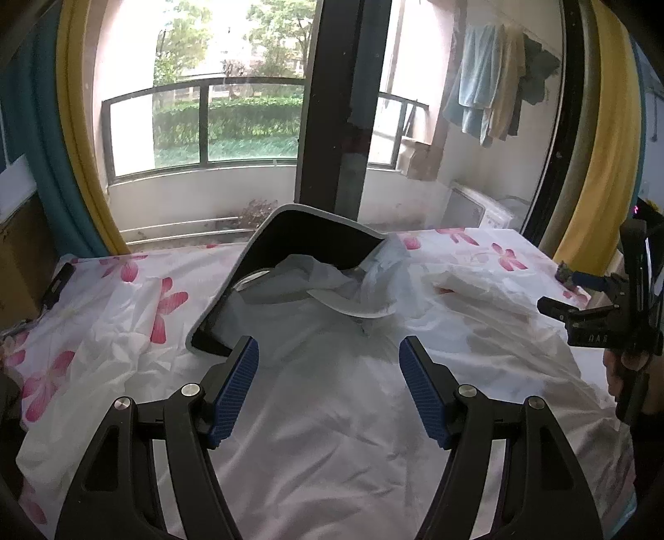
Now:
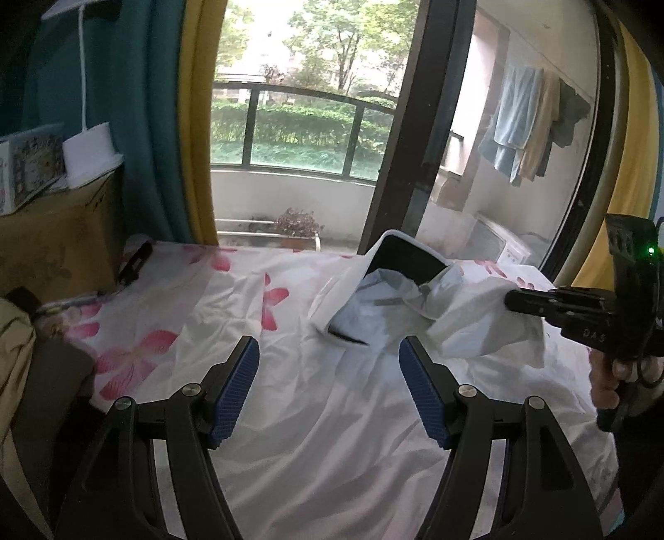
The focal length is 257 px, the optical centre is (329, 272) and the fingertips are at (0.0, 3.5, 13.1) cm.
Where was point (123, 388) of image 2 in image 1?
[38, 409]
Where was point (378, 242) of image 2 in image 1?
[265, 221]
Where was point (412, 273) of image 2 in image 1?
[335, 254]
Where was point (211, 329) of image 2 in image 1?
[101, 347]
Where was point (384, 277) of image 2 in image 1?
[297, 264]
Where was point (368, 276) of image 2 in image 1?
[278, 265]
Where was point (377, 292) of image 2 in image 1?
[279, 285]
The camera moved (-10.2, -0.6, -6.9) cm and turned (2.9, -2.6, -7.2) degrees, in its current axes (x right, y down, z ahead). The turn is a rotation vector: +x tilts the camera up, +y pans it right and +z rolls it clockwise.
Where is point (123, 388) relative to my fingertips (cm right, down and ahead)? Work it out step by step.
Same point in image 1: (38, 409)
Lens distortion: too large to triangulate
Depth ≈ 16.1 cm
Right of the camera ≈ -19.2 cm
Down from the camera ≈ 10.8 cm
From the fingertips = (right, down, depth) − fingertips = (-19.2, 10.8, 16.1) − (0.0, 3.5, 13.1) = (-19.2, 7.3, 3.0) cm
Between the fingers? no
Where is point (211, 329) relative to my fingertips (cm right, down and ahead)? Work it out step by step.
Same point in image 1: (101, 347)
Lens distortion: too large to triangulate
Depth ≈ 25.5 cm
Right of the camera ≈ -12.9 cm
Down from the camera ≈ 6.2 cm
From the fingertips = (right, down, depth) − fingertips = (-12.9, 6.2, 25.5) − (0.0, 3.5, 13.1) = (-12.9, 2.7, 12.4) cm
Between the fingers? no
